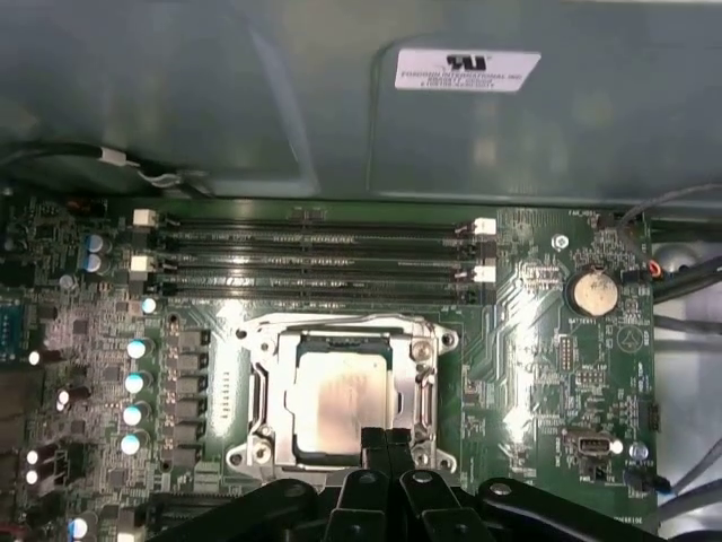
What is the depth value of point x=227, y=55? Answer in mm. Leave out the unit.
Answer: 100
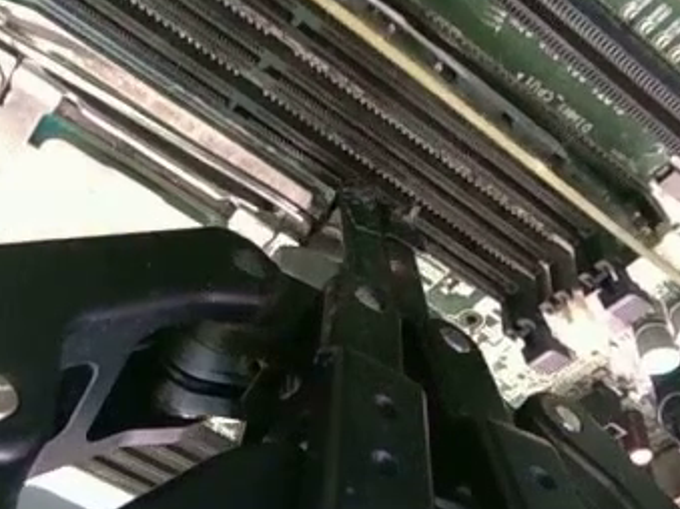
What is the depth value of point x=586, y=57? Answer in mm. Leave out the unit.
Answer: 130
